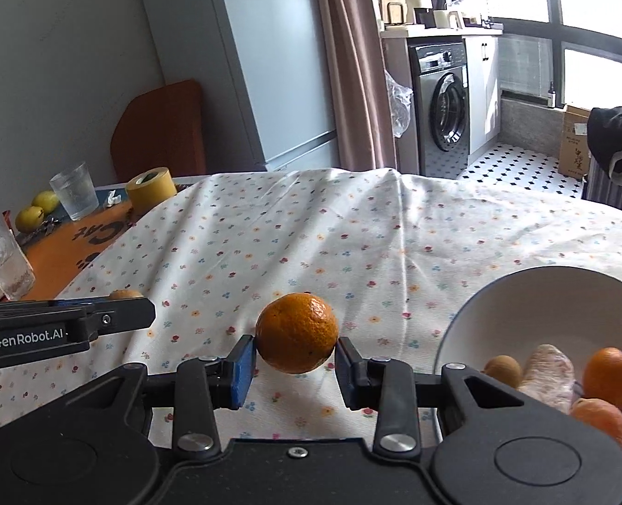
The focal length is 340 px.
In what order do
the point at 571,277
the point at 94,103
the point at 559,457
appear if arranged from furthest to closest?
the point at 94,103, the point at 571,277, the point at 559,457

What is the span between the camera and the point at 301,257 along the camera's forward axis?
33.2cm

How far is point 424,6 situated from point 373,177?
182.6 cm

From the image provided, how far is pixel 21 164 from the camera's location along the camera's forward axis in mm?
863

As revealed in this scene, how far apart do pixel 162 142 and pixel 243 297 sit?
3.049 ft

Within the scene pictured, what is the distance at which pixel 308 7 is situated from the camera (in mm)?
904

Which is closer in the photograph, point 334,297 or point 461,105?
point 334,297

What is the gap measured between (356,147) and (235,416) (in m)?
1.12

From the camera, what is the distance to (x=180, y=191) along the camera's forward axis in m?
0.55

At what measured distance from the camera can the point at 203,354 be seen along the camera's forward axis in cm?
25.8

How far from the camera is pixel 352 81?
106.3cm

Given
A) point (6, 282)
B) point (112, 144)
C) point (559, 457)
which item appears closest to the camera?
point (559, 457)

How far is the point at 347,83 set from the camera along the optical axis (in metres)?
1.07

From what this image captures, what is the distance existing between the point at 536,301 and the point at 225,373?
0.718 feet

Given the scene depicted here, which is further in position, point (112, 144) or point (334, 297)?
point (112, 144)

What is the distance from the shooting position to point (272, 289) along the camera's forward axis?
0.30 metres

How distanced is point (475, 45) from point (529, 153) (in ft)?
3.01

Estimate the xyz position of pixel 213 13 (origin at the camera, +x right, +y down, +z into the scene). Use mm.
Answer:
(-265, -674, 768)

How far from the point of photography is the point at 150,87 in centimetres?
113.5

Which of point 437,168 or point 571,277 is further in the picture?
point 437,168

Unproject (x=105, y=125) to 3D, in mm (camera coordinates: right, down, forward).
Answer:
(-767, -485, 1070)

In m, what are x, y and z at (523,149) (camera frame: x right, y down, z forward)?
(1.603, -0.781, 2.154)

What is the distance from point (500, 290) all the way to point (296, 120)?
95.2cm
